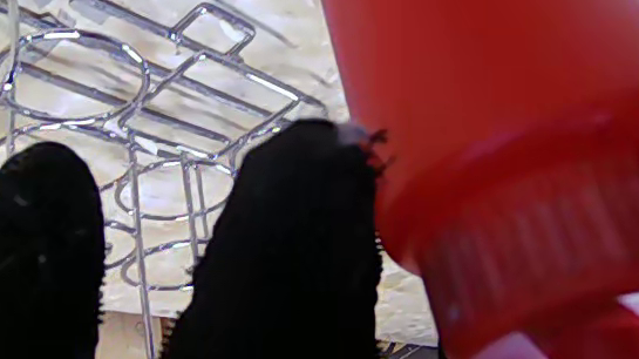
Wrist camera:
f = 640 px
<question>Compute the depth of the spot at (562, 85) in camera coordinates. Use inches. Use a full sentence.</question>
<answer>Seen from the camera, the spot at (562, 85) lies at a depth of 3 in.</answer>
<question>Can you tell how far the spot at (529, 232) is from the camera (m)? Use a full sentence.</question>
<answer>The depth of the spot at (529, 232) is 0.07 m.</answer>
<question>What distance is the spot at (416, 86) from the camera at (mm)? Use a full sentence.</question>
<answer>Looking through the camera, the spot at (416, 86) is about 88 mm away.</answer>
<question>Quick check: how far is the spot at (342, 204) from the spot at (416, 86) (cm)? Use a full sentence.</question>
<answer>As the crow flies, the spot at (342, 204) to the spot at (416, 86) is 2 cm.</answer>
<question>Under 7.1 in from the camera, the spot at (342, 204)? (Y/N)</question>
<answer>Y</answer>
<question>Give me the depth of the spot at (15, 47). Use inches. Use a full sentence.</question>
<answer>The distance from the camera to the spot at (15, 47) is 10 in.</answer>
